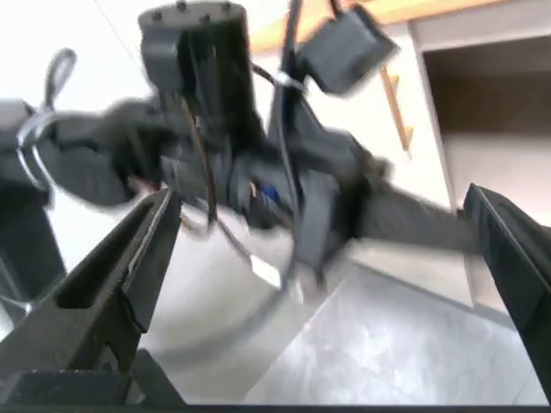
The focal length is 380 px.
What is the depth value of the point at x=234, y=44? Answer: 8.0 in
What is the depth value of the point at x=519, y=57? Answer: 32.6 in
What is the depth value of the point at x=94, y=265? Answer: 3.4 in
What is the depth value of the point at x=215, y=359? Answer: 39.9 in
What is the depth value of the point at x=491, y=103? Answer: 32.6 in
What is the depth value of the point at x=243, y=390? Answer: 43.1 in
